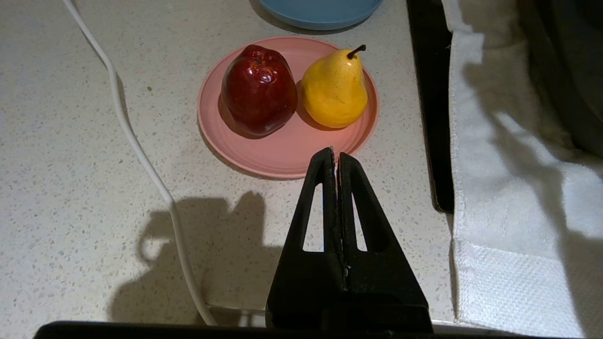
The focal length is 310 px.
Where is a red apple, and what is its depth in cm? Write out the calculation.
Position in the image: (258, 84)
Opposite edges: (240, 53), (279, 127)
Size in the image = √((279 - 240)² + (127 - 53)²) = 84 px
Physical size ≈ 7.8 cm
Depth = focal length · physical size / size in the image = 310 · 7.8 / 84 = 28.8 cm
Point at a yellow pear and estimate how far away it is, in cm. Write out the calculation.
Position in the image: (333, 90)
Opposite edges: (333, 52), (335, 127)
Size in the image = √((335 - 333)² + (127 - 52)²) = 75 px
Physical size ≈ 7.5 cm
Depth = focal length · physical size / size in the image = 310 · 7.5 / 75 = 31.0 cm
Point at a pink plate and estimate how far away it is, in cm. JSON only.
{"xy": [273, 156], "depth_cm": 32.3}
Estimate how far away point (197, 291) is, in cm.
26.0
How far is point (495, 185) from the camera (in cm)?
31.4
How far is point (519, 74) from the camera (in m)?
0.386
